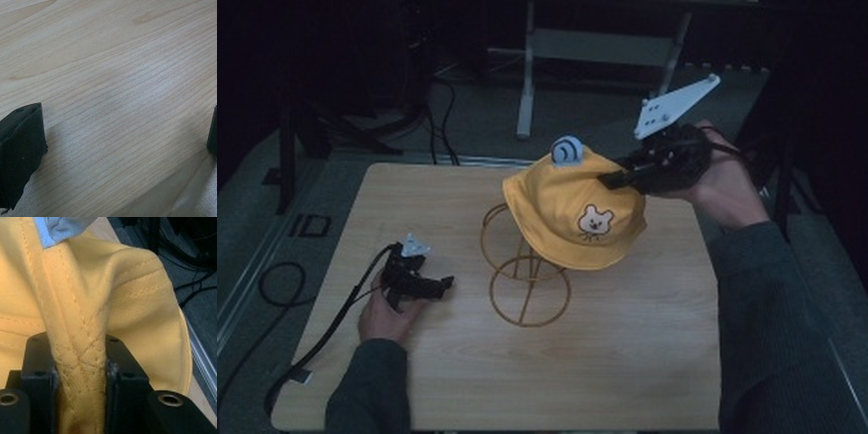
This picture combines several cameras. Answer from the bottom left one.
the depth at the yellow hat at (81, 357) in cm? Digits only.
8.9

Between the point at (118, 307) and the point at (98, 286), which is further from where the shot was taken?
point at (118, 307)

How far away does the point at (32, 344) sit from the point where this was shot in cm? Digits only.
9.6

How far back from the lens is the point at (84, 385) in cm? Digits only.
8.8

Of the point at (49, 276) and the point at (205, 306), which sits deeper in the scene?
point at (205, 306)

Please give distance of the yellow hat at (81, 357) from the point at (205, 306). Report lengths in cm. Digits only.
162.0

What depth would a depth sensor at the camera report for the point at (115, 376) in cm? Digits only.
8.2

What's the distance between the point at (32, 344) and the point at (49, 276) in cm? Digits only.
2.4

